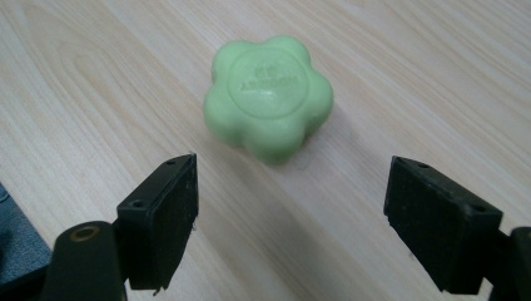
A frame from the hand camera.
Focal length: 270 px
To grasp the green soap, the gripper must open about 0.062 m.
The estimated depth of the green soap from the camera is 0.128 m.
